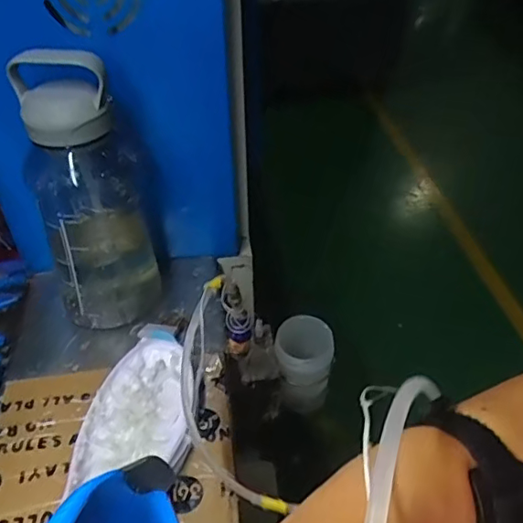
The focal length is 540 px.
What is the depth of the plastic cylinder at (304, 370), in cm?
69.9
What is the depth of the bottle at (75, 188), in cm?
57.9
